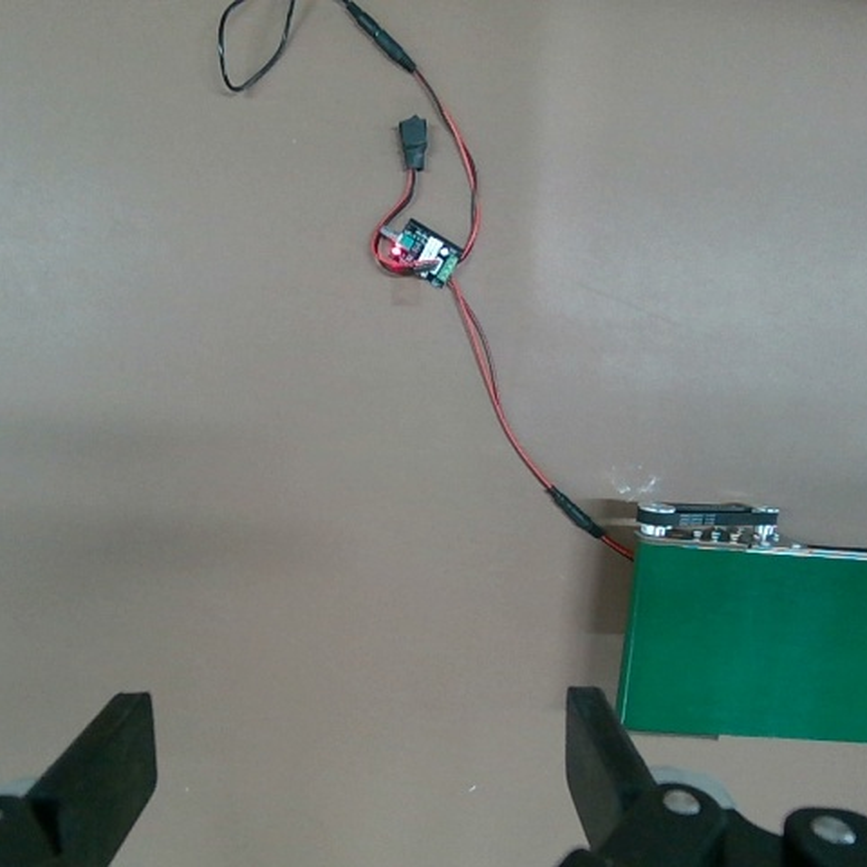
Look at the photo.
Under 30 cm from my fingertips to the small circuit board at (x=416, y=251)? Reply YES or NO.
=> NO
